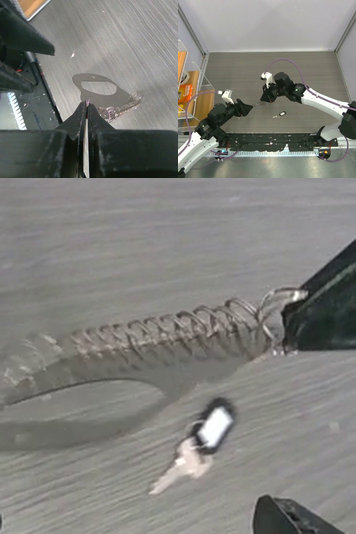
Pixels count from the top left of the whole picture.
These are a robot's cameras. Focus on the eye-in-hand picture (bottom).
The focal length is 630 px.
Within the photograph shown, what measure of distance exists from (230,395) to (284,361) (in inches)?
2.82

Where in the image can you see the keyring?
[141, 344]

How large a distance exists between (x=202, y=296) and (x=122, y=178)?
94 mm

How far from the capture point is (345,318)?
0.597 ft

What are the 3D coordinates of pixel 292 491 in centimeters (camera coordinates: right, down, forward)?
(8.0, 9.5, 44.0)

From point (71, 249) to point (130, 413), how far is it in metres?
0.105

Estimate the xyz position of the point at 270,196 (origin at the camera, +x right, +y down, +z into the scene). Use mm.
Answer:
(75, -130, 543)

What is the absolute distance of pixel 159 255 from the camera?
0.433 meters

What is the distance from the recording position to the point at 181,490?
0.377 m

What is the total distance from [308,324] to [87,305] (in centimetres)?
21.7

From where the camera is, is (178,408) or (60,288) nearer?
(60,288)

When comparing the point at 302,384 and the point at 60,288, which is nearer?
the point at 60,288

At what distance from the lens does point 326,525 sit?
0.384ft

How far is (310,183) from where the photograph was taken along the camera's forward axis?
1.945 feet

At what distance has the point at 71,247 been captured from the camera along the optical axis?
0.386 metres

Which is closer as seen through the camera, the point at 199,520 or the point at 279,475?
the point at 199,520

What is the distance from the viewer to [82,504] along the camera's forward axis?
0.330 metres

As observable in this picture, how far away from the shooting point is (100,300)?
1.267 feet
